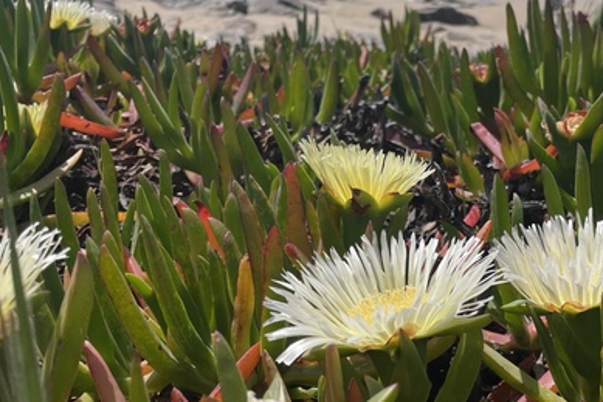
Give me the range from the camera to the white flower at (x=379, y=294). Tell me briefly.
The depth is 62.8 centimeters.
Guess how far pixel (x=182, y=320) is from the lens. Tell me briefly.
I'd estimate 70.1 centimeters.
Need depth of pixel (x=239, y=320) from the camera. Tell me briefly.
It's about 70.3 centimeters away.
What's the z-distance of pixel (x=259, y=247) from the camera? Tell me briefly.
Close to 70.1 centimeters.
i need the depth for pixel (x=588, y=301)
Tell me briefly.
Approximately 62.7 centimeters.
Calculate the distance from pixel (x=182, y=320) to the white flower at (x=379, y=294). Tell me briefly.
They're about 12.0 centimeters apart.
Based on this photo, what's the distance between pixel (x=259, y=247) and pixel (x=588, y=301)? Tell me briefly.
16.5 centimeters
